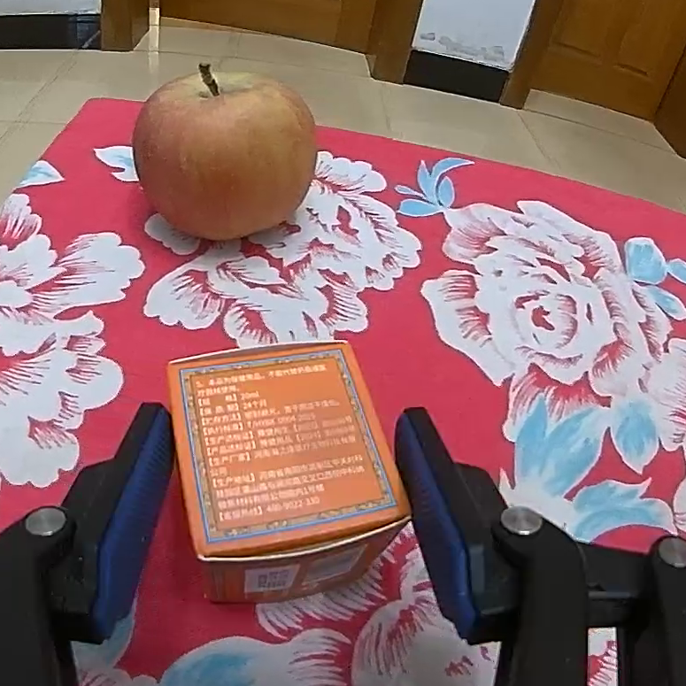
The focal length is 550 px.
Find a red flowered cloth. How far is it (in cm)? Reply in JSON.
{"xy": [592, 345], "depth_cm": 20.3}
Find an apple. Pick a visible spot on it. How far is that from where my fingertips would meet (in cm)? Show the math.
Where the fingertips would meet: at (288, 420), depth: about 13.1 cm
Apple: at (223, 149), depth: about 17.8 cm
Ahead = object depth - fingertip depth = 17.8 - 13.1 = 4.7 cm
Right of the fingertips: about -2.2 cm
Down from the fingertips: about -7.8 cm
Distance = sqrt(ahead^2 + right^2 + down^2) = sqrt(4.7^2 + (-2.2)^2 + (-7.8)^2) = 9.4 cm
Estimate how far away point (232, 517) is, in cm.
9.7
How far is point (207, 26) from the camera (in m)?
1.834
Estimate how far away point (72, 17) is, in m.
1.525
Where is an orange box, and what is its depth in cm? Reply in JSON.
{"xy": [292, 489], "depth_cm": 10.2}
